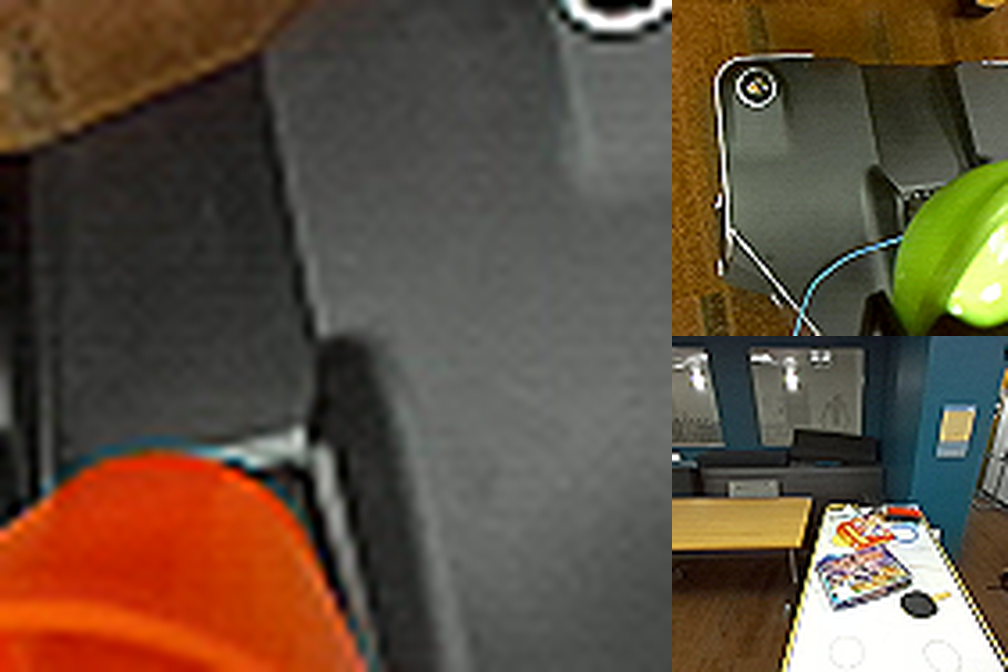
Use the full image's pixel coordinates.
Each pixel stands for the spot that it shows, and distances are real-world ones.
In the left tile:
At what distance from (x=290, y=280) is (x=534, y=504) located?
0.182 m

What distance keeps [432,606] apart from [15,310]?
1.038 feet

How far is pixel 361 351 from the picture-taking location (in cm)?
45.0

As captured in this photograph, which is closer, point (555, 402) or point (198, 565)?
point (198, 565)

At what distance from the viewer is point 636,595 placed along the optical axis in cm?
37.8

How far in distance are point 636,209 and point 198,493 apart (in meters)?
0.331

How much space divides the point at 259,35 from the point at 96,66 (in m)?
0.164

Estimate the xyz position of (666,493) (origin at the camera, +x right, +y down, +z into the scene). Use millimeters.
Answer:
(131, 64, 387)

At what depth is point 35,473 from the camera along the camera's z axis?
524 millimetres

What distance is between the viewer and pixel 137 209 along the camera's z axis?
1.828 feet

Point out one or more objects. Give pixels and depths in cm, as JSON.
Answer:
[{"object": "orange bowl", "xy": [66, 666], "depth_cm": 15.1}]

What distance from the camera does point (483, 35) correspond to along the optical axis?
0.462 metres

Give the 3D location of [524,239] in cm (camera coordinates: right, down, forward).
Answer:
(8.5, -4.5, 44.0)

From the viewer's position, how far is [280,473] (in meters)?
0.438

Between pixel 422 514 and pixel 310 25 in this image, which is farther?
pixel 310 25

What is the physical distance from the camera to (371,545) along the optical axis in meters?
0.385

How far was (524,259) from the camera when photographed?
0.438 metres

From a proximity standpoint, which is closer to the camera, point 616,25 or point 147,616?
point 147,616
